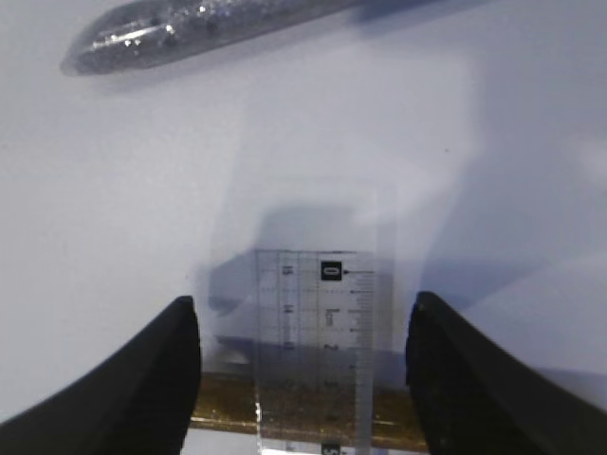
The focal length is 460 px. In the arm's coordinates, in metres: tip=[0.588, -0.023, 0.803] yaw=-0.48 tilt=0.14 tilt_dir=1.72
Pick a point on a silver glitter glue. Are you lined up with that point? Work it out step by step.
Silver glitter glue: at (200, 28)
Going straight down, the gripper lands at: (300, 306)
Offset right in the picture ≈ -0.023 m
Offset up in the picture ≈ 0.068 m
Picture right, in the arm's axes = (cos(yaw), sin(yaw)) = (cos(-0.48), sin(-0.48)) = (0.887, -0.462)
Picture up, in the arm's axes = (-sin(yaw), cos(yaw)) = (0.462, 0.887)
Move = offset right × picture right + offset up × picture up = -0.023 × (0.887, -0.462) + 0.068 × (0.462, 0.887) = (0.011, 0.071) m
Goal = tip + move = (0.588, -0.023) + (0.011, 0.071) = (0.599, 0.048) m
Length of the move = √(0.011² + 0.071²) = 0.072 m
Lined up (within 0.02 m)? 0.072 ≥ 0.02, so no
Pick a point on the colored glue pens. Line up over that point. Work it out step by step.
Colored glue pens: at (285, 403)
Going straight down, the gripper lands at: (300, 306)
Offset right in the picture ≈ -0.004 m
Offset up in the picture ≈ -0.026 m
Picture right, in the arm's axes = (cos(yaw), sin(yaw)) = (cos(-0.48), sin(-0.48)) = (0.887, -0.462)
Picture up, in the arm's axes = (-sin(yaw), cos(yaw)) = (0.462, 0.887)
Move = offset right × picture right + offset up × picture up = -0.004 × (0.887, -0.462) + (-0.026) × (0.462, 0.887) = (-0.016, -0.021) m
Goal = tip + move = (0.588, -0.023) + (-0.016, -0.021) = (0.572, -0.044) m
Length of the move = √((-0.016)² + (-0.021)²) = 0.026 m
Lined up before the move (within 0.02 m)? 0.026 ≥ 0.02, so no
